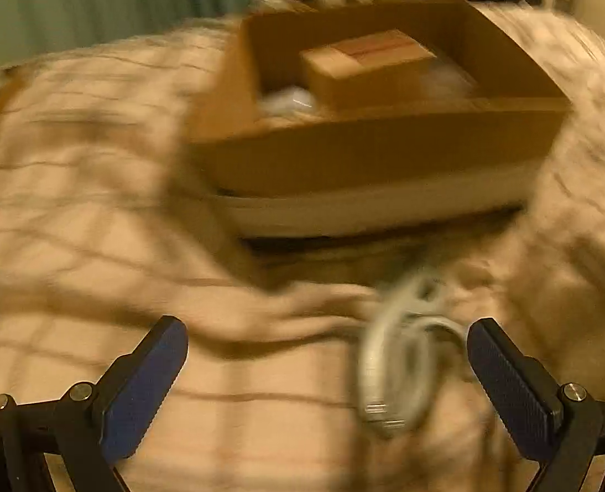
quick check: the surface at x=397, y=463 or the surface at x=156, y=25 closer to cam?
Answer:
surface at x=397, y=463
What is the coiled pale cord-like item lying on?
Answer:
It is lying on the plaid fabric.
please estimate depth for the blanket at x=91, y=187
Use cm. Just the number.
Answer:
21.2
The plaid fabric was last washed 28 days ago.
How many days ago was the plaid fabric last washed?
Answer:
The plaid fabric was last washed 28 days ago.
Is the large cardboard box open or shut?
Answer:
Open at the top
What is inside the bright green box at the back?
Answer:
The box is brown rather than bright green, and it holds a smaller box and some other items.
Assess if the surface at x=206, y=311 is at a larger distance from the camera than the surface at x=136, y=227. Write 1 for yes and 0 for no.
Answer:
0
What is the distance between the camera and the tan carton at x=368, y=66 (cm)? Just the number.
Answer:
17.6
